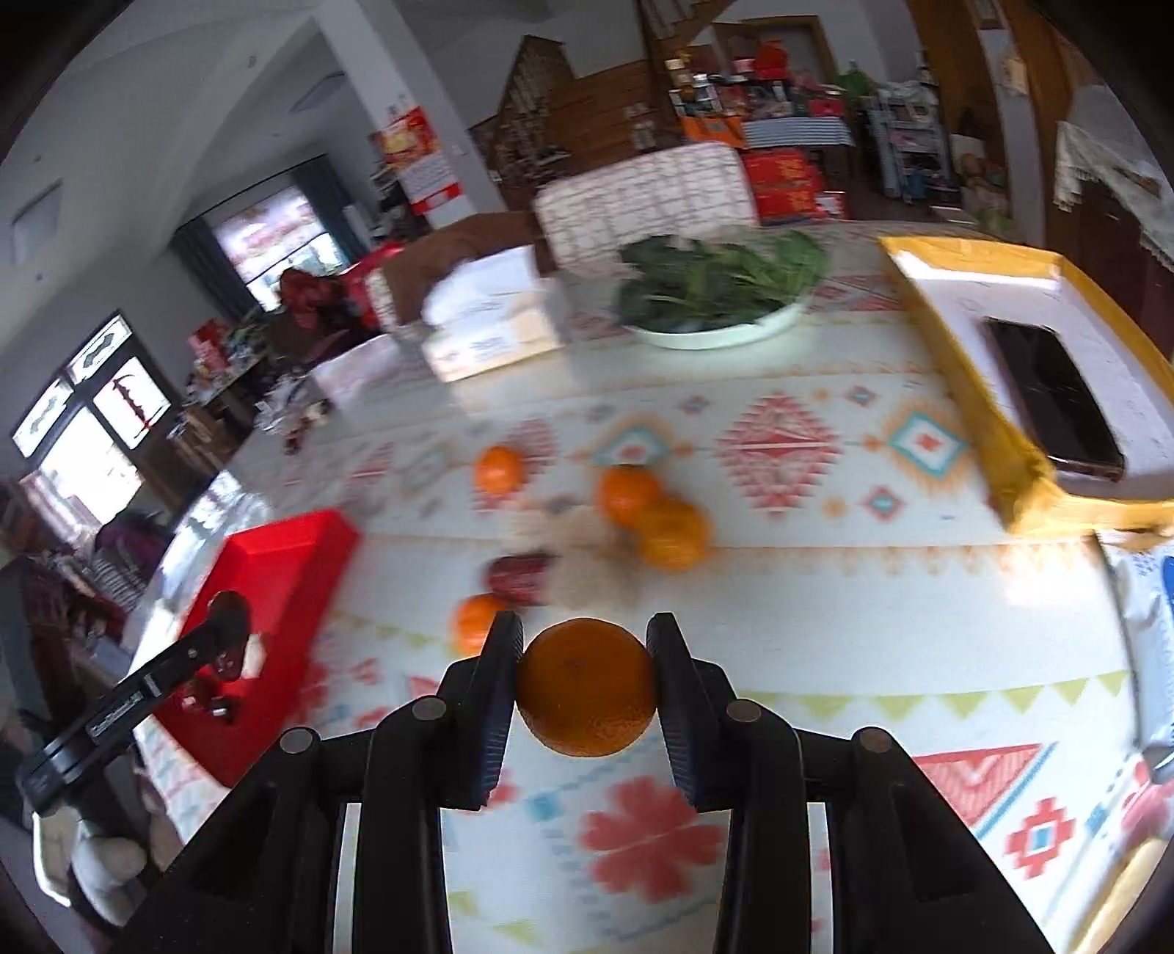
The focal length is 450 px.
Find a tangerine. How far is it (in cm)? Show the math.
Pixel: (499, 472)
Opposite edges: (474, 470), (524, 470)
Size in pixels = 524 - 474 = 50 px
Physical size ≈ 3.4 cm
Depth = focal length × physical size / size in pixels = 450 × 3.4 / 50 = 30.6 cm
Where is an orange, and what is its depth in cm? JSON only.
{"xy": [585, 674], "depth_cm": 9.8}
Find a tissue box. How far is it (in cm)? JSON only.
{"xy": [467, 346], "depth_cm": 42.7}
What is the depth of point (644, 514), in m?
0.209
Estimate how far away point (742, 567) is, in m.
0.200
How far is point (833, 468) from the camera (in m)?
0.214
